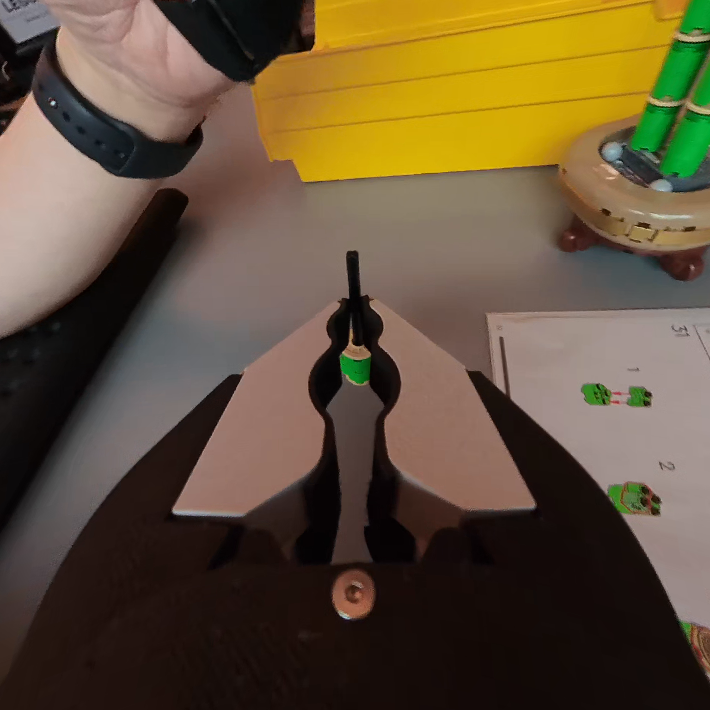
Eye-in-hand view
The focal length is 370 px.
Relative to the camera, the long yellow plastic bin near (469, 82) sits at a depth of 237 mm.
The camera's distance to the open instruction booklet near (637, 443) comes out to 168 mm.
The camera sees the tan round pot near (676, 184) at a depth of 179 mm.
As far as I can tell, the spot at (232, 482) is 71 mm from the camera.
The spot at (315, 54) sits 234 mm from the camera.
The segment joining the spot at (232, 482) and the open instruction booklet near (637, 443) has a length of 180 mm.
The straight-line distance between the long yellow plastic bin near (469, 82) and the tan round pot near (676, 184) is 140 mm.
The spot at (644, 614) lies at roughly 53 mm from the camera.
